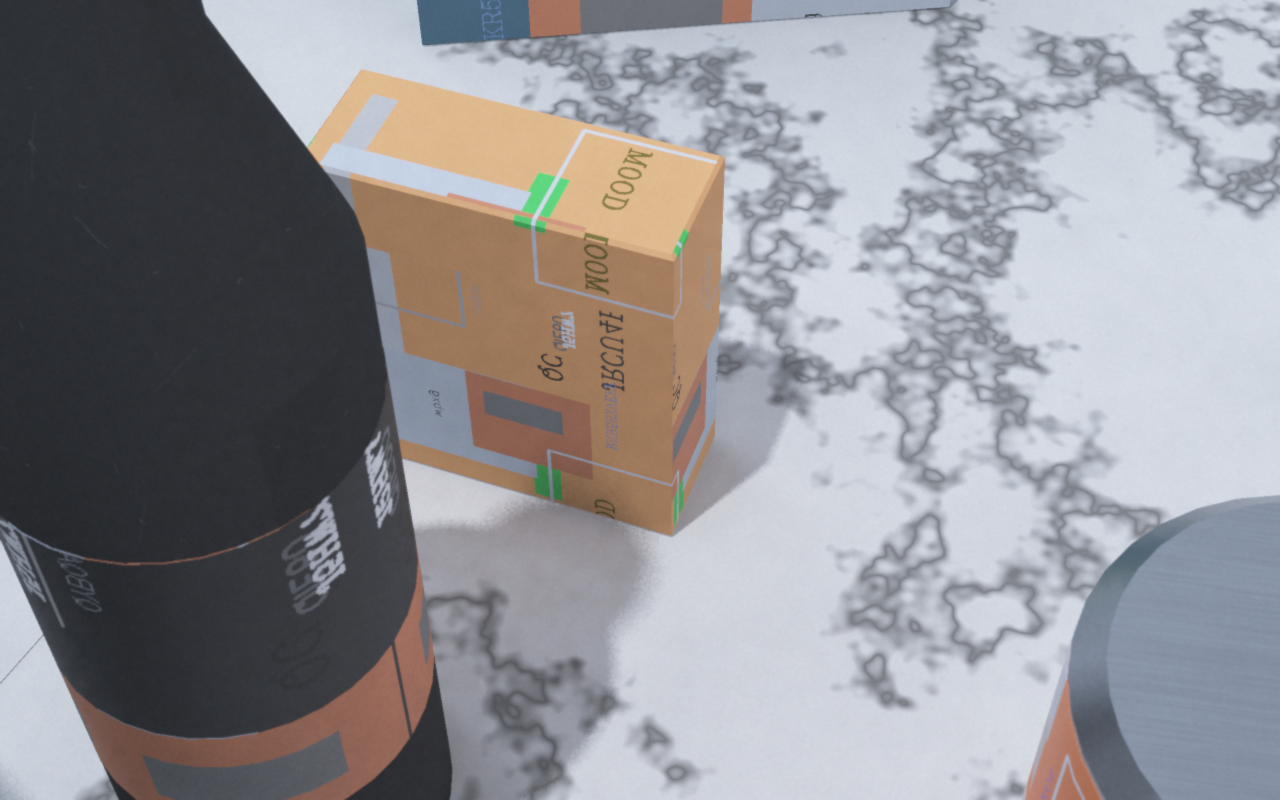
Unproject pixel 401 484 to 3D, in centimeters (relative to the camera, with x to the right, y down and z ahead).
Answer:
(-3.6, 1.3, 28.8)

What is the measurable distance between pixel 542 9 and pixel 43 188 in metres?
0.289

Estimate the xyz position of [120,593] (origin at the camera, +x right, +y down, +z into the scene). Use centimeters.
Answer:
(-7.1, 2.6, 25.9)

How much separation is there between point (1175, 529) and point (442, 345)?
169mm

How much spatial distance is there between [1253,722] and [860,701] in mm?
147

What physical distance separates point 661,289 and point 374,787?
0.327 ft

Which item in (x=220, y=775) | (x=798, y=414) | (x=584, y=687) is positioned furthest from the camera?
(x=798, y=414)

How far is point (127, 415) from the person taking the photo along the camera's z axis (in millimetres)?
232

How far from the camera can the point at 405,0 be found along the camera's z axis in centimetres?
51.0

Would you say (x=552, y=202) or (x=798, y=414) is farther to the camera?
(x=798, y=414)

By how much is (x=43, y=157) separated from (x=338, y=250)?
4.4cm

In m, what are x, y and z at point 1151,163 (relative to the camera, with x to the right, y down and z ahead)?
(0.126, -0.058, 0.468)

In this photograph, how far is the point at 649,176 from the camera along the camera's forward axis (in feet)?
1.134

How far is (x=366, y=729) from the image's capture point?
30.5cm

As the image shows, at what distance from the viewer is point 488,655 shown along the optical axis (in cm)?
37.8

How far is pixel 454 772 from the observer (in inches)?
14.24

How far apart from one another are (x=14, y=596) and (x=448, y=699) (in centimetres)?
9.3

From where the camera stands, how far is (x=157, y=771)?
0.299m

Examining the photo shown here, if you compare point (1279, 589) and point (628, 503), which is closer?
point (1279, 589)

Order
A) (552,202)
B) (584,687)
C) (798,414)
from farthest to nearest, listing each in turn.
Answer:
(798,414) > (584,687) > (552,202)

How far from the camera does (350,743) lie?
0.997ft

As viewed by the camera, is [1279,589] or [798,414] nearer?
[1279,589]

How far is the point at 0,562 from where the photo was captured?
0.393 meters
